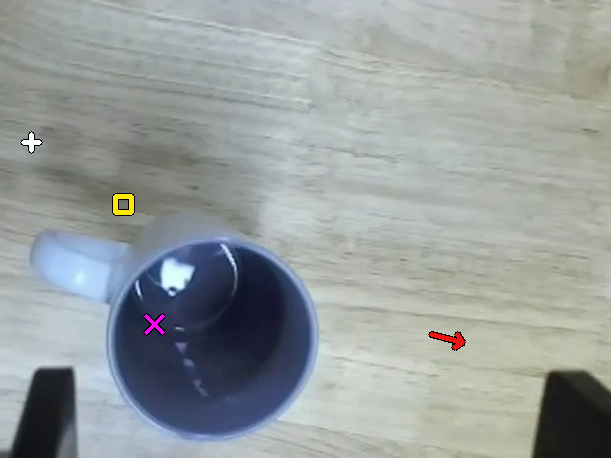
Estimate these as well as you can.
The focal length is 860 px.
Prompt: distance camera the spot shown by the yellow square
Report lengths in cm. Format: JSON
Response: {"value_cm": 44.6}

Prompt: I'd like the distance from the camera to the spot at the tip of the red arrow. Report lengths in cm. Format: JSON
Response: {"value_cm": 50.1}

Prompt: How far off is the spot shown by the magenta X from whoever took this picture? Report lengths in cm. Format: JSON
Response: {"value_cm": 43.7}

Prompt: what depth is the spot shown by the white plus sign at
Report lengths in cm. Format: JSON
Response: {"value_cm": 43.0}

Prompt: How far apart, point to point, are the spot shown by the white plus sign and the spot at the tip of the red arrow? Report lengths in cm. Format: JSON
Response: {"value_cm": 26.0}

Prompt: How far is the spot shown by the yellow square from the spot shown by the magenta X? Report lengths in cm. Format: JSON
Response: {"value_cm": 6.5}

